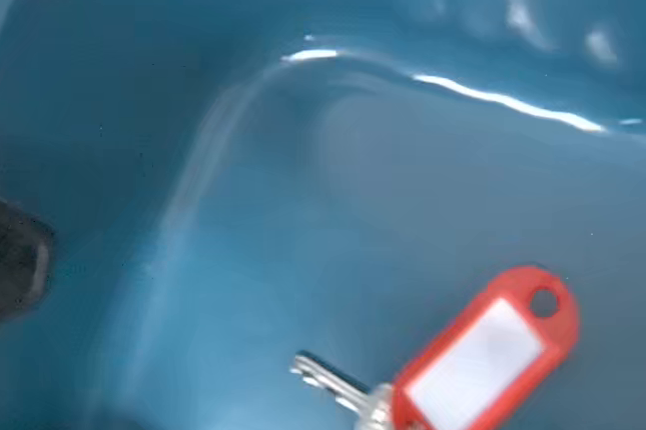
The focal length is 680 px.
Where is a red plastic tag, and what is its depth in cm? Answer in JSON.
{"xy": [508, 339], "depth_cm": 15.9}
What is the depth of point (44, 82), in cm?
14.1
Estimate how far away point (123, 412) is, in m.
0.17
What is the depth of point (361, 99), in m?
0.18
